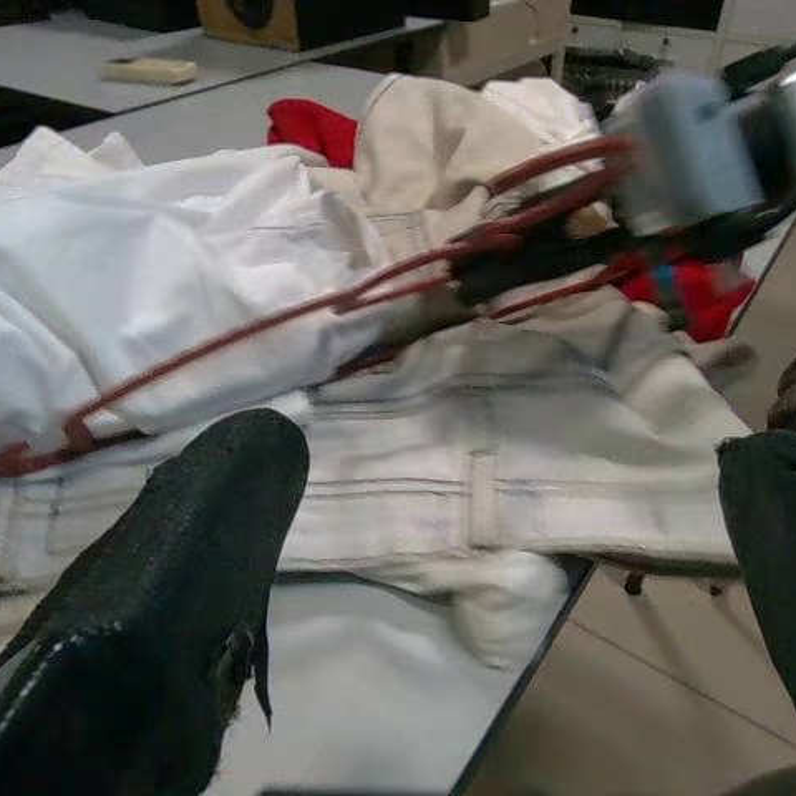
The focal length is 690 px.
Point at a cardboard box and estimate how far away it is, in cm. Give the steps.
Location: (315, 32)
Opposite edges: (203, 25), (402, 25)
Span in pixels = 402 - 203 = 199 px
Real span ≈ 30.0 cm
Distance from the camera = focal length × real span / span in pixels = 690 × 30.0 / 199 = 104.0 cm
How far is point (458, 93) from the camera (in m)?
0.49
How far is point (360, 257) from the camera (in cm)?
34.6
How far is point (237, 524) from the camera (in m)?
0.08
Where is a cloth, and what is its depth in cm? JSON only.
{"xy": [300, 123], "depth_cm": 60.0}
